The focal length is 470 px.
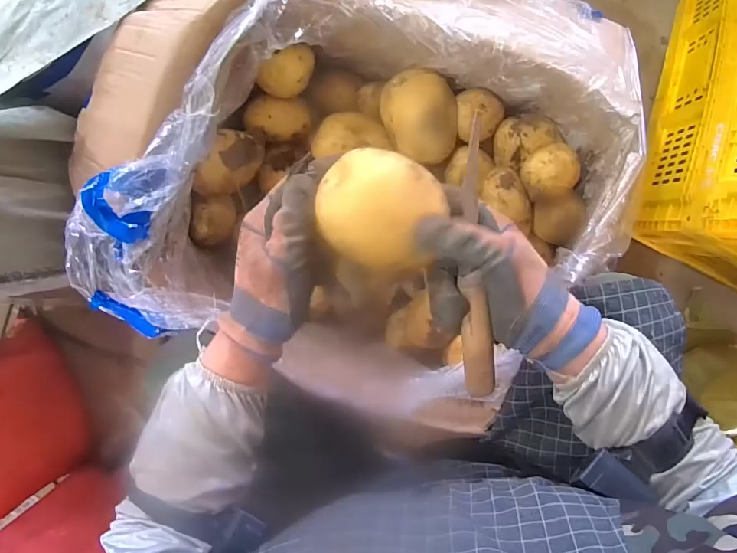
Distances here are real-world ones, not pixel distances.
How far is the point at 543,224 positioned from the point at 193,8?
1.491 ft

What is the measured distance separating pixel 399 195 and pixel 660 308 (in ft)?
0.85

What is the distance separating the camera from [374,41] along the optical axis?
1.558ft

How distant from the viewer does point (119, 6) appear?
44.9 cm

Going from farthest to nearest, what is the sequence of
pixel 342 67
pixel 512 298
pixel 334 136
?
pixel 342 67, pixel 334 136, pixel 512 298

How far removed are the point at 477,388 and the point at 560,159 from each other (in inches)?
9.54

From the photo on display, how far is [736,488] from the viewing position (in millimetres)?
240

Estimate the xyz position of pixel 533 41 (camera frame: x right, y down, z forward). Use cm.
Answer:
(16.2, -22.8, 40.2)

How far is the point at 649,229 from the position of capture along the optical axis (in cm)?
62.8

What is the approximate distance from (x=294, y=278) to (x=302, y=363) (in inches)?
7.46

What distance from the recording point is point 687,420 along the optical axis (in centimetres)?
29.1

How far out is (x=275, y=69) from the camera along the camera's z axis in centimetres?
51.9

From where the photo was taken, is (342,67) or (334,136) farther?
(342,67)

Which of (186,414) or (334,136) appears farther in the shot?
(334,136)

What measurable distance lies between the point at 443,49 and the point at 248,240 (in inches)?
10.73

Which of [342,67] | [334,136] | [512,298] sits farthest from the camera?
[342,67]

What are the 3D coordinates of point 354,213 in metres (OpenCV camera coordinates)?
(-0.009, -0.040, 0.298)

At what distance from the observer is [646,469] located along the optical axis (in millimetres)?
297

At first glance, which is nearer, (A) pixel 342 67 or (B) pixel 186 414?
(B) pixel 186 414

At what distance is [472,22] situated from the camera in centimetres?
40.2

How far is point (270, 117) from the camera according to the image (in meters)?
0.56

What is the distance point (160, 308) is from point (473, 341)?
30.8 centimetres

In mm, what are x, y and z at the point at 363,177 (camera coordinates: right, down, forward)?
(-3, -62, 294)
